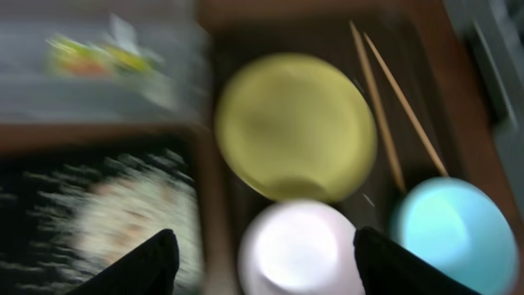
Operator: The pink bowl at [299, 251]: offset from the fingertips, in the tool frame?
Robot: Right: 3.9 cm; down: 16.0 cm; forward: 14.4 cm.
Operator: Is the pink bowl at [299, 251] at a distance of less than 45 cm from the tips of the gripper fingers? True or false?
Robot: True.
